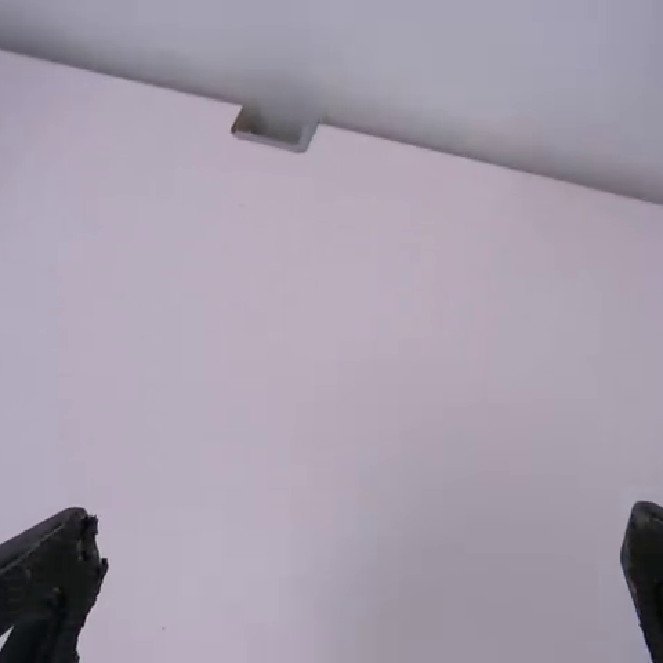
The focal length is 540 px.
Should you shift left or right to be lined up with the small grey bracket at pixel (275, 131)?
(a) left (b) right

(a)

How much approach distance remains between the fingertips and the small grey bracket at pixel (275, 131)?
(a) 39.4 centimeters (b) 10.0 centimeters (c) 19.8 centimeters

(a)

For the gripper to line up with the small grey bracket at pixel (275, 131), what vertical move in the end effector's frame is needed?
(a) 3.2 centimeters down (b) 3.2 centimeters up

(b)

